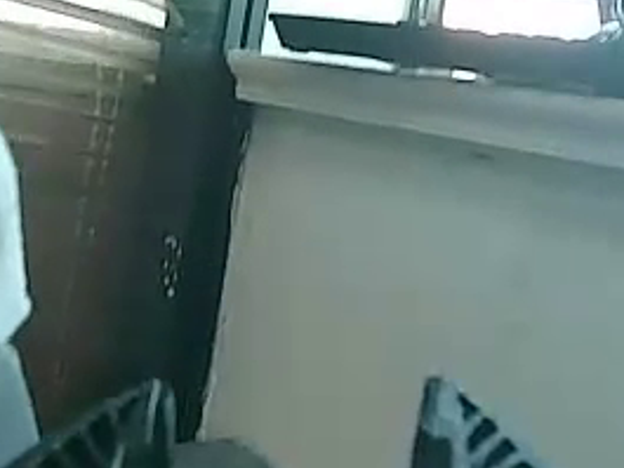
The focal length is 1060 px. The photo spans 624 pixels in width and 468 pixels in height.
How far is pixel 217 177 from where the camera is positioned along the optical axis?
71.4cm

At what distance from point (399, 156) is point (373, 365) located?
0.124 m

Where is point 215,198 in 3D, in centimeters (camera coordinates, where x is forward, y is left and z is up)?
(71.7, 6.6, 2.4)

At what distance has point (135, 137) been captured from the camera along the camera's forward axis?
2.325 ft

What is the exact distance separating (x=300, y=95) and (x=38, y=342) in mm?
237

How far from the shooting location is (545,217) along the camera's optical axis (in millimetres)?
537

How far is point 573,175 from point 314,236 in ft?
0.625

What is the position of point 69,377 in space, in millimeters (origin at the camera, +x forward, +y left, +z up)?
(707, 163, -96)

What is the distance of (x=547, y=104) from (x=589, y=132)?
0.082 feet

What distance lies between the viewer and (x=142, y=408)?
4.67 inches

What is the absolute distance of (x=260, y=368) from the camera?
0.704 metres

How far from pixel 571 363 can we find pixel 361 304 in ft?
0.477

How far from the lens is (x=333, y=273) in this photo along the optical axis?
652 millimetres

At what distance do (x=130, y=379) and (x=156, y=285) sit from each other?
0.067 metres

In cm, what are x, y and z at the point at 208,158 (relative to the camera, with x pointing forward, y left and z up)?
(70.7, 6.9, 5.1)

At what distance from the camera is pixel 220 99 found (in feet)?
2.304

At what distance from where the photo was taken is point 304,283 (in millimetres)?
671

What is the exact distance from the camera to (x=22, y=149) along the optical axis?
661mm
